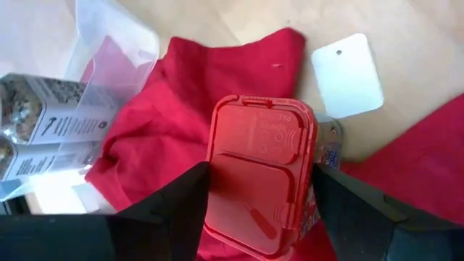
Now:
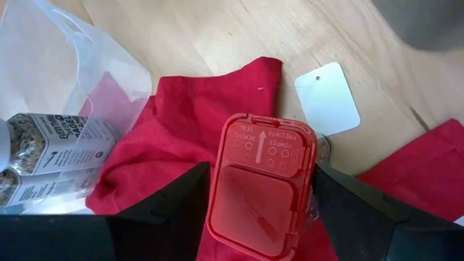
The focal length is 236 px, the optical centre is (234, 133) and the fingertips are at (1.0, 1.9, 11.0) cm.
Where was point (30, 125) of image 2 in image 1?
[24, 86]
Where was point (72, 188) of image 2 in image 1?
[74, 163]
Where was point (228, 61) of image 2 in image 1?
[250, 24]
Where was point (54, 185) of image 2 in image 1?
[53, 158]
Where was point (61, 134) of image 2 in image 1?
[60, 98]
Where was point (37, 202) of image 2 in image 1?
[36, 178]
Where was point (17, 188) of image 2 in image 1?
[13, 160]
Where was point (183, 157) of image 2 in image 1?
[191, 134]
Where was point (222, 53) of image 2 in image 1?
[243, 14]
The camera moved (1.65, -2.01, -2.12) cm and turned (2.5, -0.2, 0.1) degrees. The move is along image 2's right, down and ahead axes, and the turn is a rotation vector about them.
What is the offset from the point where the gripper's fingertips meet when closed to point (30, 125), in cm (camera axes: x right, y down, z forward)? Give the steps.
Match in image 1: (24, 86)
Lens distortion: small
Without the rotation = (24, 86) rotated by (-2.5, 0.2, -0.1) degrees = (27, 97)
Disparity in y = 97 - 125 = -28 px
Pixels from centre = 97 - 133 = -36 px
Depth = (focal length * move down - pixels from centre * move ahead) / disparity = (236 * (-2.01) - (-36) * (-2.12)) / (-28) = (-474.36 - 76.32) / (-28) = -550.68 / (-28) = 19.7 cm
Right of the camera ~ -17.3 cm
Down from the camera ~ -0.6 cm
Offset = (right, down, depth) - fingertips = (-17.3, -0.6, 19.7) - (1.0, 1.9, 11.0) = (-18.3, -2.5, 8.7) cm
Would closing now pinch that exact spot? no
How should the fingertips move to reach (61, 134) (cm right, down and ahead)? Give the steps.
Match in image 1: (60, 98)
Lens distortion: small
Without the rotation = (60, 98) rotated by (-2.5, 0.2, -0.1) degrees = (62, 109)
Disparity in y = 109 - 134 = -25 px
Pixels from centre = 109 - 133 = -24 px
Depth = (focal length * move down - pixels from centre * move ahead) / disparity = (236 * (-2.01) - (-24) * (-2.12)) / (-25) = (-474.36 - 50.88) / (-25) = -525.24 / (-25) = 21.0 cm
Right of the camera ~ -15.6 cm
Down from the camera ~ 0.1 cm
Offset = (right, down, depth) - fingertips = (-15.6, 0.1, 21.0) - (1.0, 1.9, 11.0) = (-16.6, -1.8, 10.0) cm
Would closing now pinch that exact spot? no
